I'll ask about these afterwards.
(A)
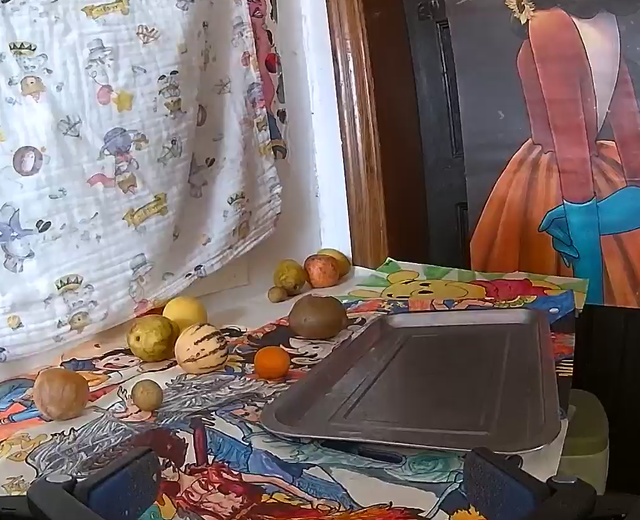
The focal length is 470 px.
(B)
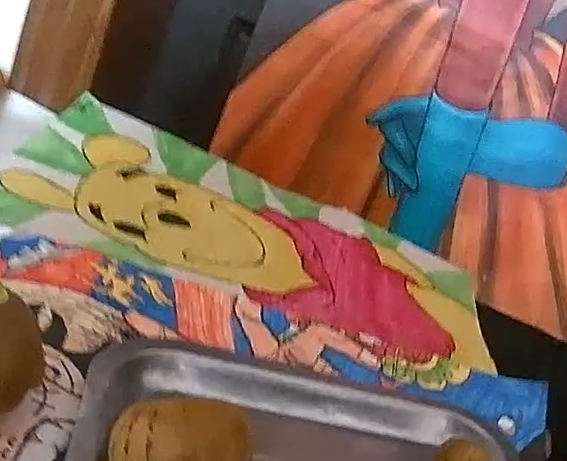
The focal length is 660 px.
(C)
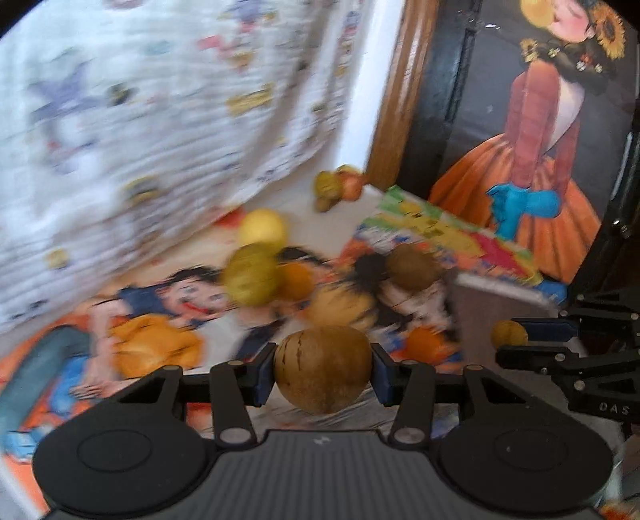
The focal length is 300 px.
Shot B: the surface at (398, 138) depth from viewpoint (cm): 77.5
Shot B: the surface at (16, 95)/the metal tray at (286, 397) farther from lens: surface at (16, 95)
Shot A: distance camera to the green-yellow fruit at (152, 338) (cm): 46.9
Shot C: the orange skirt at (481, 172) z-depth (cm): 74.5
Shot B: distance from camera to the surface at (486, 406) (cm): 33.6
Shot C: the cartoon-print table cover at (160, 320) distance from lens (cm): 21.3
